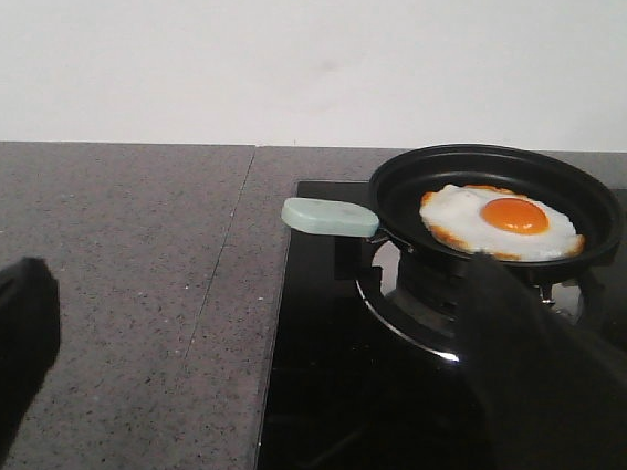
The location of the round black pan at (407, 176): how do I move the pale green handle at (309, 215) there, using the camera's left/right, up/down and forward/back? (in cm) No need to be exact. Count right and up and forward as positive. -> 9, 2, 13
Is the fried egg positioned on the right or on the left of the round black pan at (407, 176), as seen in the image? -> right
